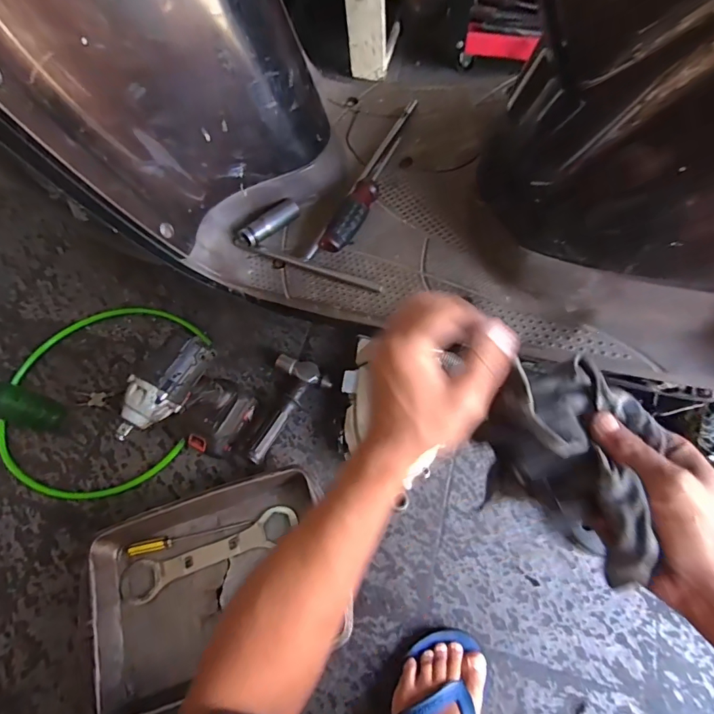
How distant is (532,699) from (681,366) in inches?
18.73

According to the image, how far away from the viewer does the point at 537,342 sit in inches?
15.35

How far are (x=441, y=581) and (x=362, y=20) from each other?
1.10 m

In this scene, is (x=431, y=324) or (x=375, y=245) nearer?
(x=431, y=324)

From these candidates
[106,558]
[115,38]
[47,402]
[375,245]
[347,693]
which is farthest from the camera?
[47,402]

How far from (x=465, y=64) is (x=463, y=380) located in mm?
1018

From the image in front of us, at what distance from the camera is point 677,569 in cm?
26.2

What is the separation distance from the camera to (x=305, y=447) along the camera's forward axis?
2.287 ft

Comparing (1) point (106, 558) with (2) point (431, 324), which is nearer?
(2) point (431, 324)

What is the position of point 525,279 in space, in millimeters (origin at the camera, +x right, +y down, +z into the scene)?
(158, -72, 402)

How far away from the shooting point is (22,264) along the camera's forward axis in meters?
0.88

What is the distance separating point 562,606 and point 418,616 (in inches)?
7.68

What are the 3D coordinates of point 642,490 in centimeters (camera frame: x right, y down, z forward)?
(17.9, 8.4, 26.9)

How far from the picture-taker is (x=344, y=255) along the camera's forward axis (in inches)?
19.54

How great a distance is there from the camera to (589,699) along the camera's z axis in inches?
21.27

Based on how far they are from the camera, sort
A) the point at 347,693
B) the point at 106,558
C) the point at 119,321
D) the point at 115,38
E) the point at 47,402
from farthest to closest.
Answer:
the point at 119,321 > the point at 47,402 > the point at 106,558 > the point at 347,693 > the point at 115,38

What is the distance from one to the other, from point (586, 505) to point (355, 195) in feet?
1.28

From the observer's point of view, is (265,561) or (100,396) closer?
(265,561)

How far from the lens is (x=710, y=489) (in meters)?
0.27

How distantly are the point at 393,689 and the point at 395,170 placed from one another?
65.8 centimetres

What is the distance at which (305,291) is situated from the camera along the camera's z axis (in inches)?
19.08

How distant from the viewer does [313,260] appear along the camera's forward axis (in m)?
0.49

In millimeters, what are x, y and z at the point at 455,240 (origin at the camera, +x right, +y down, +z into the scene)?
(109, -129, 474)
